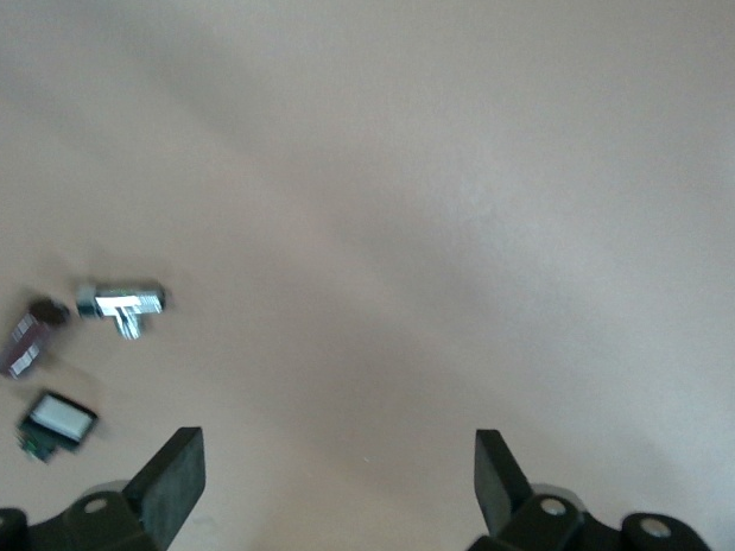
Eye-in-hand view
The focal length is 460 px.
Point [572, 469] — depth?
Estimated at 19.6 in.
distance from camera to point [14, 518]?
Point [14, 518] sits about 3.8 in away.
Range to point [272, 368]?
15.7 in.
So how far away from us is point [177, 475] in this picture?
Point [177, 475] sits about 5.1 in away.
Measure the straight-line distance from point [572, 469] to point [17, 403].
Somewhere around 21.4 in.
